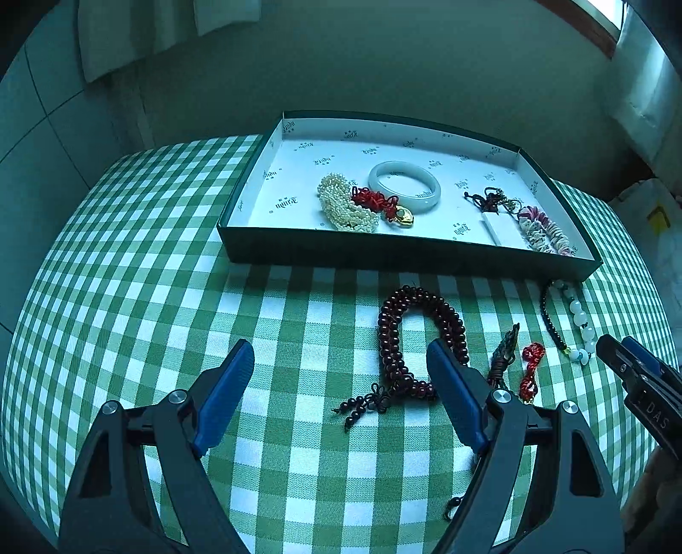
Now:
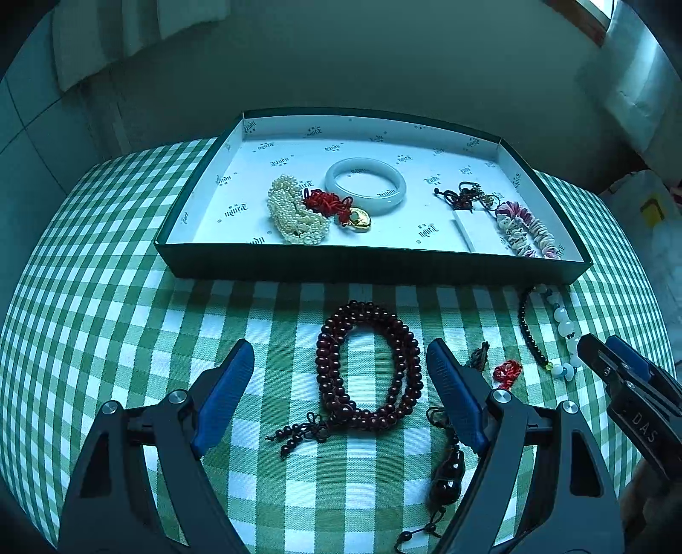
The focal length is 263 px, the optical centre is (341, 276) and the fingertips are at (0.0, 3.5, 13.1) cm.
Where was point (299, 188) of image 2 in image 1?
[348, 185]
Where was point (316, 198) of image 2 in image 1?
[364, 196]
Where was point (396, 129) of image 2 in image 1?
[426, 136]
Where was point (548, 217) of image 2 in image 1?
[563, 221]
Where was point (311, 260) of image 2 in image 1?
[367, 248]
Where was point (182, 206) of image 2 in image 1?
[238, 194]
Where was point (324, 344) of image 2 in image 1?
[385, 322]
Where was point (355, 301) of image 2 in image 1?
[407, 286]
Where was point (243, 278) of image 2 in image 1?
[301, 263]
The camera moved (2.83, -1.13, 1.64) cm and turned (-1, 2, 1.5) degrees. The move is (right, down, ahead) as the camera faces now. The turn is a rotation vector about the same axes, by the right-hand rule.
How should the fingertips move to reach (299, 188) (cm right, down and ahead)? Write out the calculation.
Same point in image 1: (348, 185)
Lens distortion: too large to triangulate
Depth ≈ 18.7 cm
Right of the camera ≈ -3.1 cm
Down from the camera ≈ -6.6 cm
From the fingertips = (right, down, depth) - fingertips = (-3.1, -6.6, 18.7) - (0.0, 3.5, 13.1) = (-3.1, -10.1, 5.6) cm
Between the fingers? no
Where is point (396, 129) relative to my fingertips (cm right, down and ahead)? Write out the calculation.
Same point in image 1: (426, 136)
Lens distortion: too large to triangulate
Depth ≈ 26.4 cm
Right of the camera ≈ 6.4 cm
Down from the camera ≈ -17.0 cm
From the fingertips = (right, down, depth) - fingertips = (6.4, -17.0, 26.4) - (0.0, 3.5, 13.1) = (6.4, -20.5, 13.3) cm
Between the fingers? no
